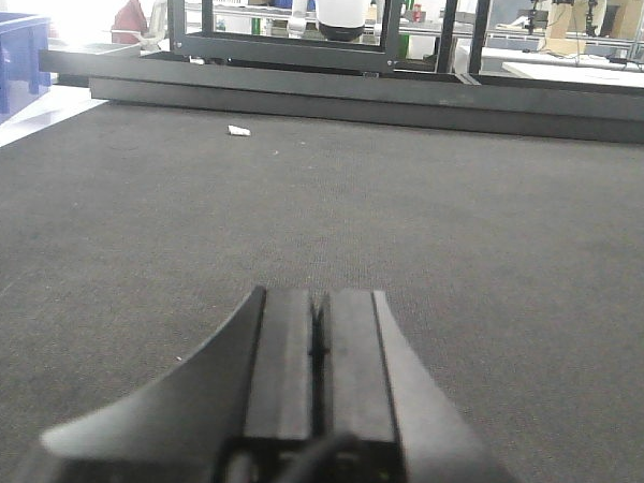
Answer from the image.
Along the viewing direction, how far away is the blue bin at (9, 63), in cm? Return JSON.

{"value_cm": 78.7}

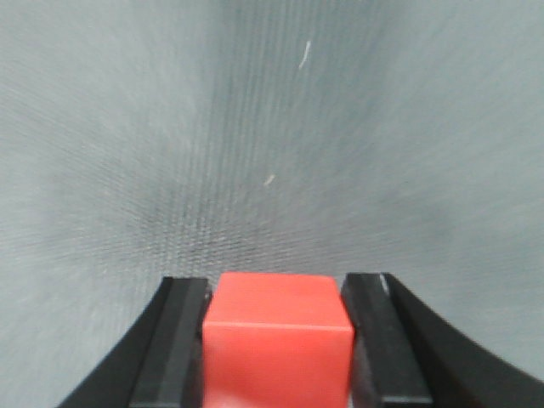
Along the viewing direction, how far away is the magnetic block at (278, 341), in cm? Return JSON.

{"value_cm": 9.1}

